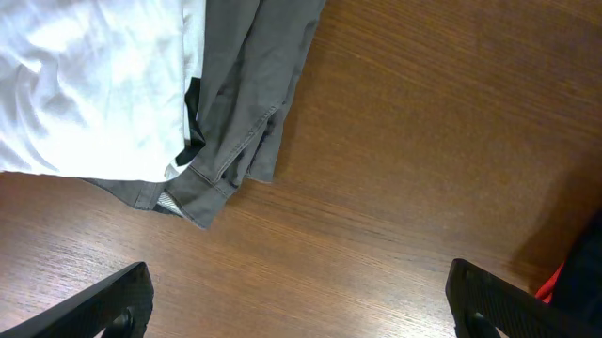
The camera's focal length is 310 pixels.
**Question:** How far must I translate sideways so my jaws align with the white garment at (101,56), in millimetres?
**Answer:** 134 millimetres to the left

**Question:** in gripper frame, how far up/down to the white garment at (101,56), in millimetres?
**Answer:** 51 millimetres up

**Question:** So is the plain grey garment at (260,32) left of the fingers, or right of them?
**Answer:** Left

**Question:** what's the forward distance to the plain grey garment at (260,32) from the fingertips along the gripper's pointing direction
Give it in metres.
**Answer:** 0.197 metres

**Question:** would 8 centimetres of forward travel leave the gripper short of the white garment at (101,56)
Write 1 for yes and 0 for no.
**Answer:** 1

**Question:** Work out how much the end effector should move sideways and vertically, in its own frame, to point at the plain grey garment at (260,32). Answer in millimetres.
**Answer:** 33 millimetres to the left, 64 millimetres up

